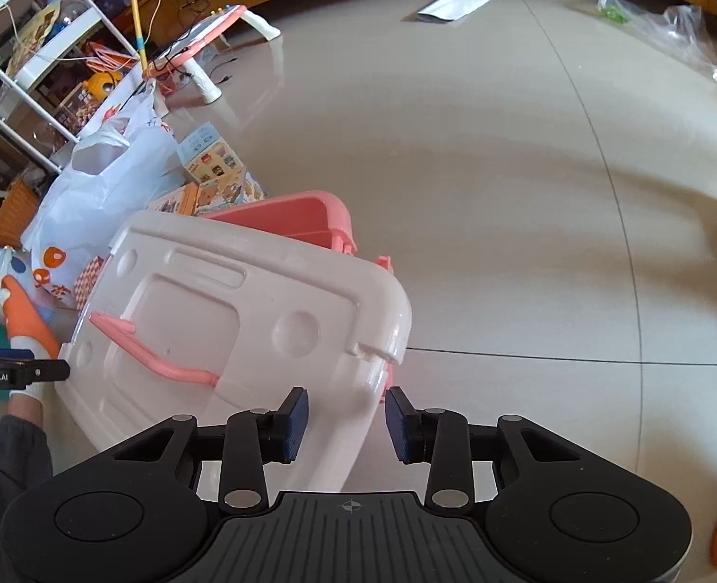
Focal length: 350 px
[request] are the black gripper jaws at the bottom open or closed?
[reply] Open, with a gap between them
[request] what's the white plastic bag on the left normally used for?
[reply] Carrying shopping or other items
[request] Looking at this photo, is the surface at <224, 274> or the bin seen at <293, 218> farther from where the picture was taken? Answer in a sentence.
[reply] Comparing the bin seen at <293, 218> and the surface at <224, 274>, the more distant object is the bin seen at <293, 218>.
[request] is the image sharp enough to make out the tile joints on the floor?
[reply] Yes, the joints show up clearly as thin dark lines.
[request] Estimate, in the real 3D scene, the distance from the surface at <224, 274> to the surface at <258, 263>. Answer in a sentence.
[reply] The distance from the surface at <224, 274> to the surface at <258, 263> is 22 millimeters.
